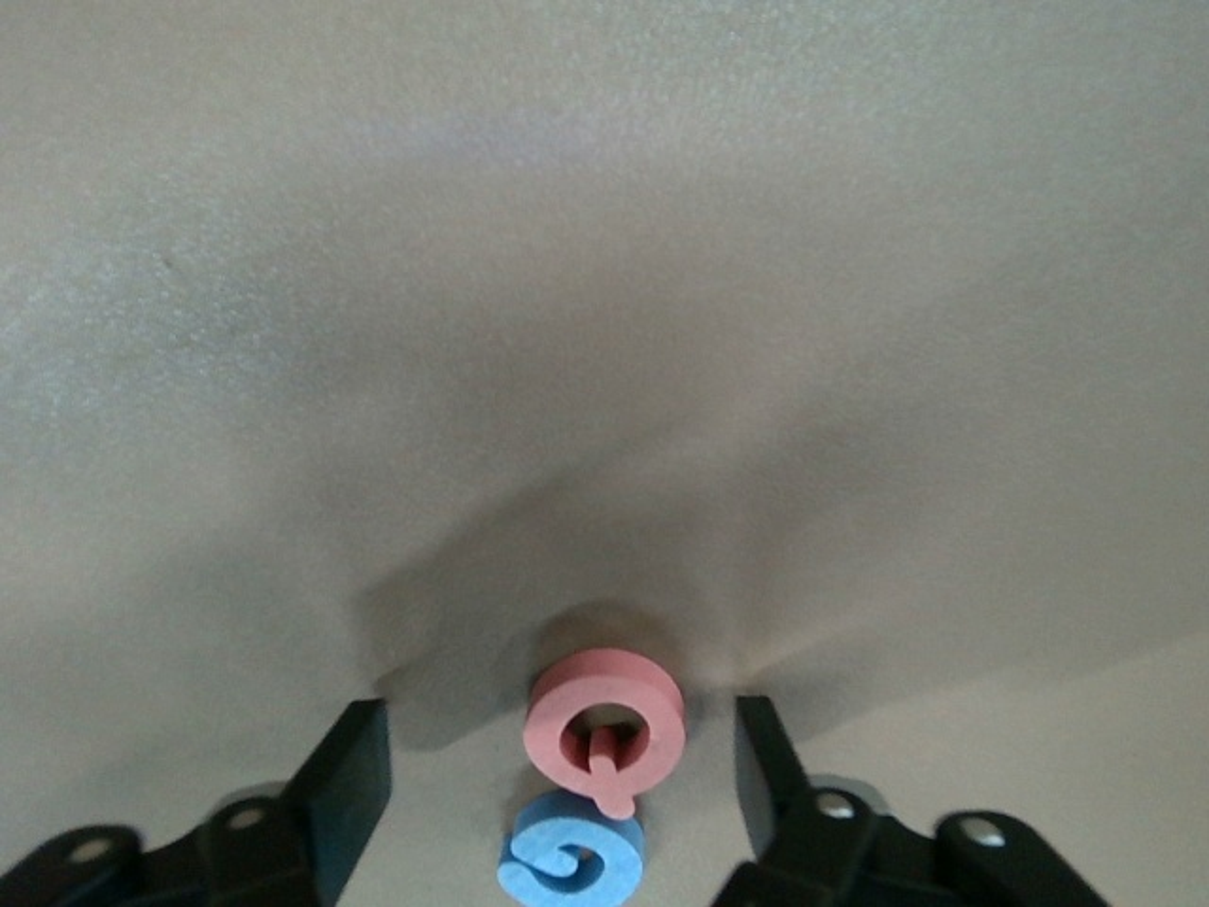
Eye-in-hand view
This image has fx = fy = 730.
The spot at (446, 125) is 0.0 cm above the table.
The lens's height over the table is 11.8 cm.
